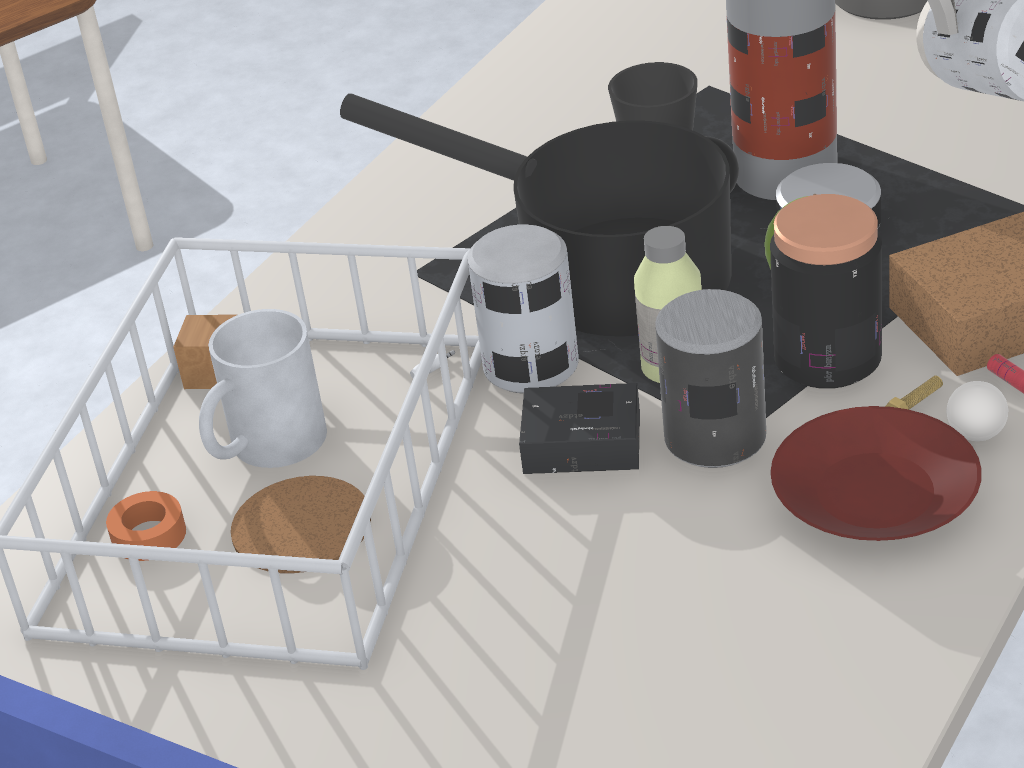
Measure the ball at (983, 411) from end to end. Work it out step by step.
True size ≈ 4.1 cm
Edges: (947, 411), (1007, 411)
Size in the image = 1007 − 947 = 60 px
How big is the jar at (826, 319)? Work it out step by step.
True size ≈ 14.3 cm
Edges: (826, 194), (826, 388)
Size in the image = 388 − 194 = 194 px
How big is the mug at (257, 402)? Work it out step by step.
True size ≈ 11.6 cm
Edges: (240, 314), (270, 467)
Size in the image = √((270 − 240)² + (467 − 314)²) = 156 px
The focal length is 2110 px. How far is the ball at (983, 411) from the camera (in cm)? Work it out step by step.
Distance = focal length × true size ÷ size in the image = 2110 × 4.1 ÷ 60 = 144.2 cm
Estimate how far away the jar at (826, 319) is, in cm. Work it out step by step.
Distance = focal length × true size ÷ size in the image = 2110 × 14.3 ÷ 194 = 155.5 cm
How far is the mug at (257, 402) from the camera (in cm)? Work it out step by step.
Distance = focal length × true size ÷ size in the image = 2110 × 11.6 ÷ 156 = 156.9 cm
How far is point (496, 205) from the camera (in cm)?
181.8
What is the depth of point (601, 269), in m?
1.609
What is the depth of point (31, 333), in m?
3.246
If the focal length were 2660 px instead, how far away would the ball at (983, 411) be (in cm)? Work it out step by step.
Distance = focal length × true size ÷ size in the image = 2660 × 4.1 ÷ 60 = 181.8 cm
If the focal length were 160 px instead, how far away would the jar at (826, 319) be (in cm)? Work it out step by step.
Distance = focal length × true size ÷ size in the image = 160 × 14.3 ÷ 194 = 11.8 cm
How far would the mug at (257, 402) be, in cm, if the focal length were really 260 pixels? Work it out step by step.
Distance = focal length × true size ÷ size in the image = 260 × 11.6 ÷ 156 = 19.3 cm
